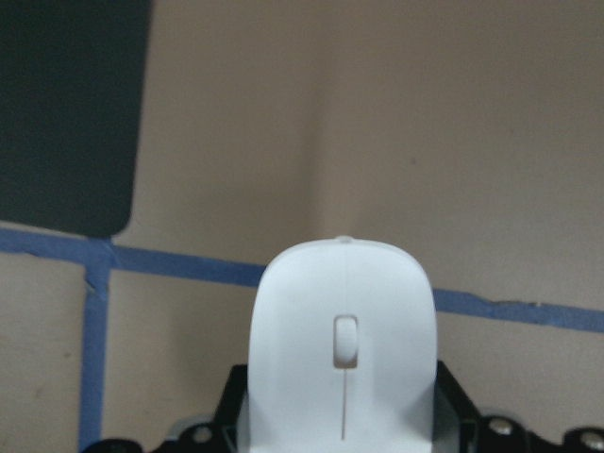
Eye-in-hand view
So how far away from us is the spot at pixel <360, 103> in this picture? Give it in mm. 170 millimeters.
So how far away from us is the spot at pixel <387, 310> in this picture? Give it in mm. 132 millimeters.
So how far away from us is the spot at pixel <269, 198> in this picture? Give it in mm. 176 millimeters.
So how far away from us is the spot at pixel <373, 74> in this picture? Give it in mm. 168 millimeters.
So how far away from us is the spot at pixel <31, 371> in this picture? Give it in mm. 187 millimeters.
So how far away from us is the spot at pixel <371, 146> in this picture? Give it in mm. 174 millimeters.
